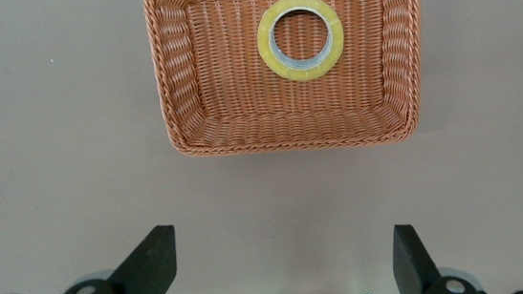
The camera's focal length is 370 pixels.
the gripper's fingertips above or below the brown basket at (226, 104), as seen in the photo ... below
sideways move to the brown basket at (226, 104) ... 11.4 cm to the left
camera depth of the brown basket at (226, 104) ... 55.2 cm
